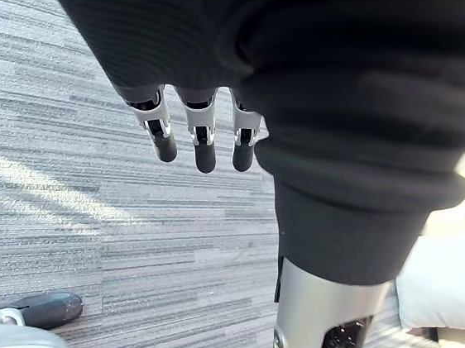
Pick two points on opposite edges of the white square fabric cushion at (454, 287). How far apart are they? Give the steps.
Real span ~ 34.7 cm
Edge pixels: (454, 235), (454, 327)
Apparent span = 327 - 235 = 92 px
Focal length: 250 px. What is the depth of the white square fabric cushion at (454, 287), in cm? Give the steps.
Distance = focal length * real span / apparent span = 250 * 34.7 / 92 = 94.3 cm
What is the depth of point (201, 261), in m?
0.69
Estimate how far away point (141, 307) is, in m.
0.60
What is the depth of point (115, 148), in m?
0.62
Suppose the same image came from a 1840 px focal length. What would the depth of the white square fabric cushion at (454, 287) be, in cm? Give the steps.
Distance = focal length * real span / apparent span = 1840 * 34.7 / 92 = 694.0 cm
